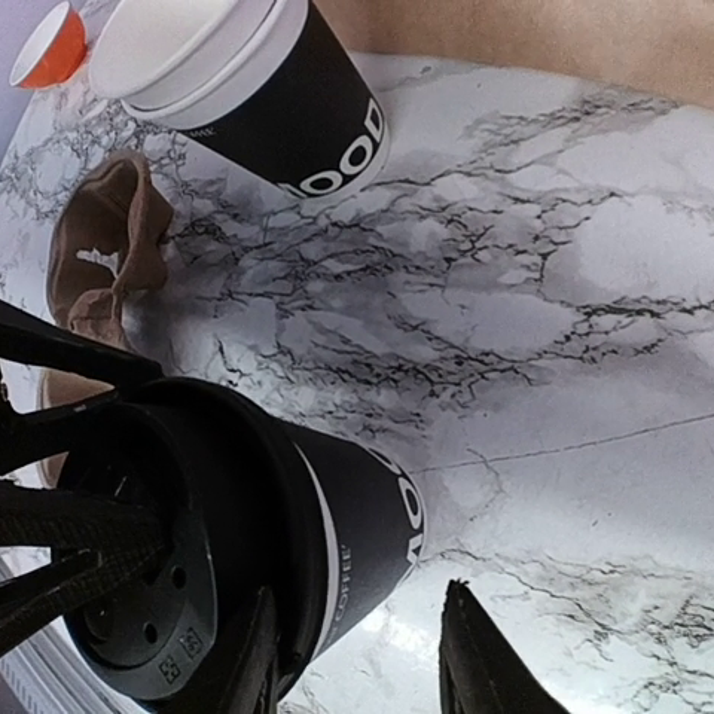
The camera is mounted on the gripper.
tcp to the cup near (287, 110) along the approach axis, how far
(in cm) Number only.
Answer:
13.5
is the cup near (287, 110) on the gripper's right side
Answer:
No
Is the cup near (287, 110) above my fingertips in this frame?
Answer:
Yes
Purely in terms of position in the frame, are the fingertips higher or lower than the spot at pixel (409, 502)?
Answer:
Lower
